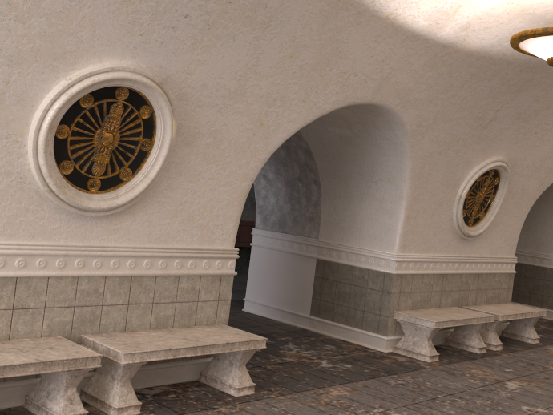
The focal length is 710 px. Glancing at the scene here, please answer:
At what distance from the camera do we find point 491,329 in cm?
982

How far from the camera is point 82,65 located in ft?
16.9

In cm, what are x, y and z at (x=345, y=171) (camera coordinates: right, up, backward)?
(89, 47, -923)

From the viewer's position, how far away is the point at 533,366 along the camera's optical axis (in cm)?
896

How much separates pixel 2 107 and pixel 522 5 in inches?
185

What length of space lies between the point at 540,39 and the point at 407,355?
460 cm

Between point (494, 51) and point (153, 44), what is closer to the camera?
point (153, 44)

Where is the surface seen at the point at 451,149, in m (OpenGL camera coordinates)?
(2.19, 0.73, -8.79)

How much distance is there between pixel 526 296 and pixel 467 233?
4.77 metres

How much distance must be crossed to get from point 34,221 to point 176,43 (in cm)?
171

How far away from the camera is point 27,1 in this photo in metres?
4.61

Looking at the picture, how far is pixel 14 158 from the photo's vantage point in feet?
16.9

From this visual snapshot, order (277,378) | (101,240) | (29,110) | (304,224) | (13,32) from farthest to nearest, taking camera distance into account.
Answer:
(304,224)
(277,378)
(101,240)
(29,110)
(13,32)

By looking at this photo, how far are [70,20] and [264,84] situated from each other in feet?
6.31

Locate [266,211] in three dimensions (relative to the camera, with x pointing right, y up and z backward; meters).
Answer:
(-0.14, -0.06, -10.43)

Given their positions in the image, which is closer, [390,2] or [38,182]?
[38,182]

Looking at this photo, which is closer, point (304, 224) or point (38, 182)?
point (38, 182)

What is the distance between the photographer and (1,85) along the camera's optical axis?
4862 millimetres

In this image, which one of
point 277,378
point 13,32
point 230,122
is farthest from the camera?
point 277,378

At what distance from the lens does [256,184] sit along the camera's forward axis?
34.6ft

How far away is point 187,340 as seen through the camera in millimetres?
5956

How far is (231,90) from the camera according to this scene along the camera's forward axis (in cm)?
610

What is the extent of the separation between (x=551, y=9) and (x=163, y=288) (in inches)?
179
